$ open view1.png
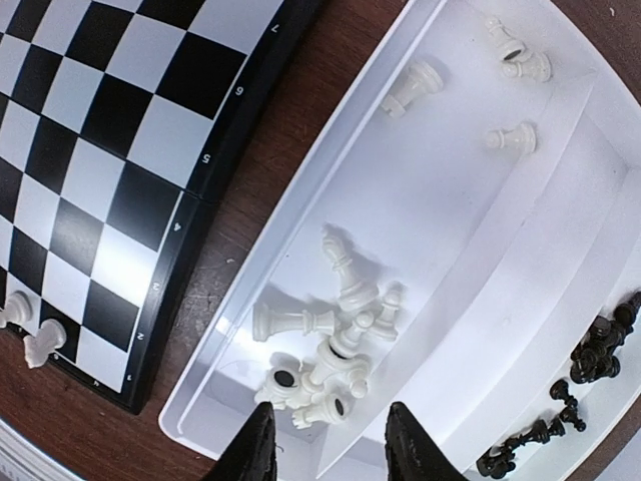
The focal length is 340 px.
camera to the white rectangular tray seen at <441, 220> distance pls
15.8 cm or so.
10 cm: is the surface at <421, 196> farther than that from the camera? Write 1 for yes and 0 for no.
1
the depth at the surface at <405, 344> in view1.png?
I'd say 16.2 cm.
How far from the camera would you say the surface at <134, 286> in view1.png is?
14.6 cm from the camera.
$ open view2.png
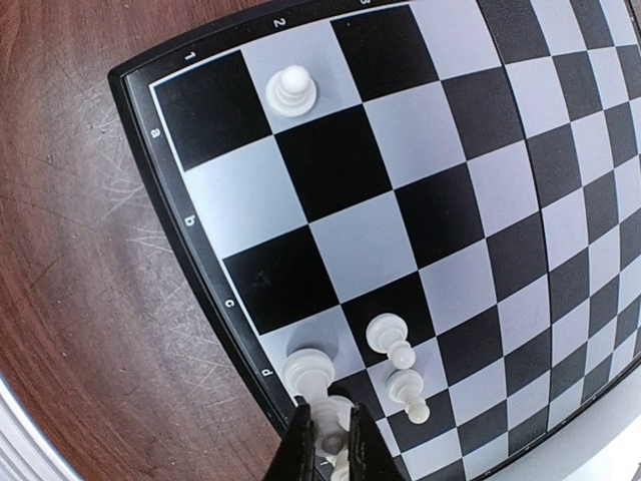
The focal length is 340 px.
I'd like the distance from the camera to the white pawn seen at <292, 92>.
8.4 cm.
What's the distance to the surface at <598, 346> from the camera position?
Looks like 15.9 cm.
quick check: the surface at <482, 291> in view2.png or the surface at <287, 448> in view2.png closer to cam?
Closer: the surface at <287, 448> in view2.png
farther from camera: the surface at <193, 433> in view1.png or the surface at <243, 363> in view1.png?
the surface at <243, 363> in view1.png
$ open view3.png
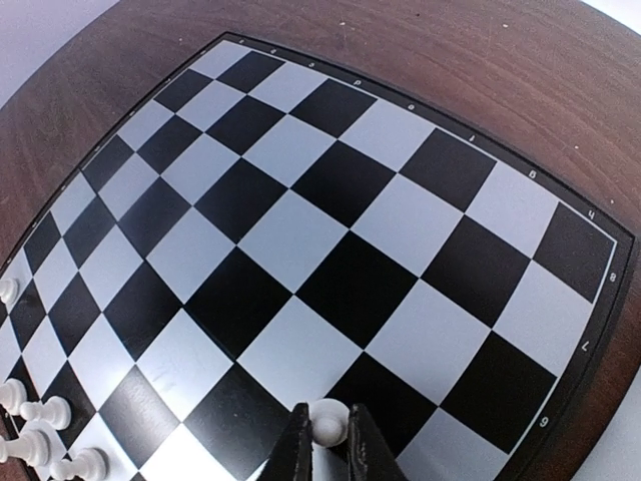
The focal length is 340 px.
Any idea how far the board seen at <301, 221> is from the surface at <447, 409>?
Just about 8.6 cm.
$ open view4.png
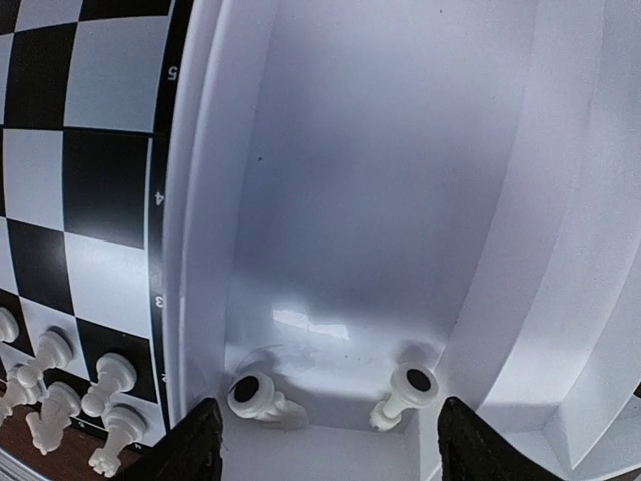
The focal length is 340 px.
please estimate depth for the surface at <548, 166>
Maybe 8.9 cm.
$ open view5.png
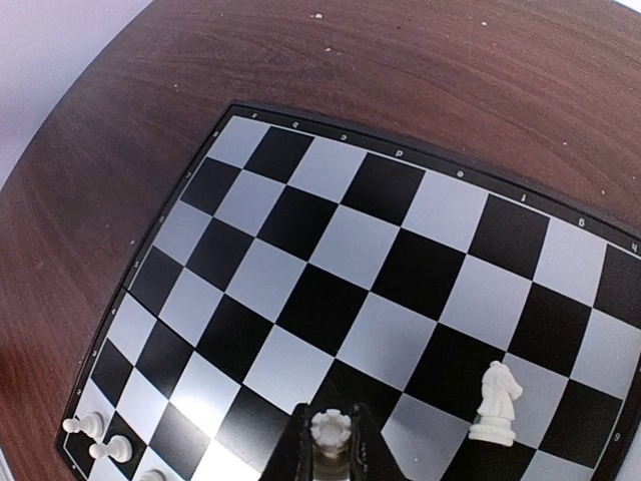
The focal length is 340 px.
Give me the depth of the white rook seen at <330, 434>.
About 7.8 cm.
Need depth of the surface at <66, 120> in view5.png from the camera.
The surface at <66, 120> in view5.png sits about 33.2 cm away.
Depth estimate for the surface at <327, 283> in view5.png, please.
Looks like 14.8 cm.
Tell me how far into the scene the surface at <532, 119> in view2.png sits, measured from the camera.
Somewhere near 11.9 cm.
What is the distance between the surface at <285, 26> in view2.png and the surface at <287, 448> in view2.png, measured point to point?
Approximately 12.2 cm.
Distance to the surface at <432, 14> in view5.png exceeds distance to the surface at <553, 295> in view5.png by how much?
Around 10.0 cm deeper.
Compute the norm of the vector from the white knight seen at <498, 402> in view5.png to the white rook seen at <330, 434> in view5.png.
approx 7.6 cm
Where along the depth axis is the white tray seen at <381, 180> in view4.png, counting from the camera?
It's about 9.3 cm away.
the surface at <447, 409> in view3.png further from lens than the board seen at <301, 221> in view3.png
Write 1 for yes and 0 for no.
0
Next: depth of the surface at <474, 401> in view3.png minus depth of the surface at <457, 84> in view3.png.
I'd say -7.8 cm.
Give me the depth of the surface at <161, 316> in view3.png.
It's 12.3 cm away.
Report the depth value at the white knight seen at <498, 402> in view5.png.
11.1 cm from the camera.
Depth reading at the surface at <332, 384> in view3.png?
10.5 cm or so.
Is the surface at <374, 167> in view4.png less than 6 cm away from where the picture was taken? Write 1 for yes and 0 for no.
0
